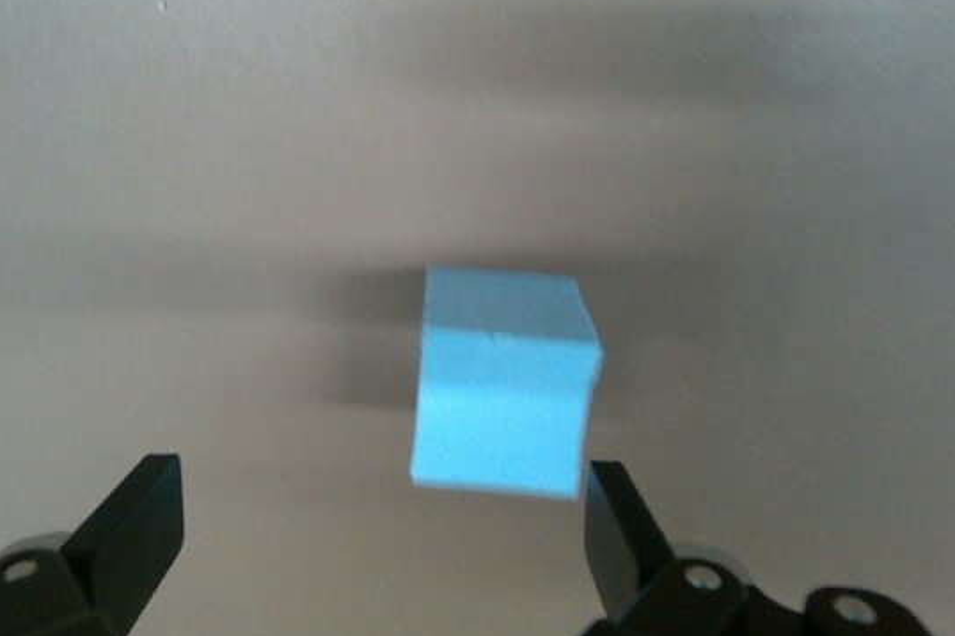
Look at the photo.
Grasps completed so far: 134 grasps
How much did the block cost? I can't tell the block's price from a photo.
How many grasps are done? 134 grasps
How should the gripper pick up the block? Centre the jaws, then close gently on opposite sides.
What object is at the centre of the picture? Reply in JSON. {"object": "blue block"}
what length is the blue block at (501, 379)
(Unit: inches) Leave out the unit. 3.2
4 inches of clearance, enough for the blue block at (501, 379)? yes
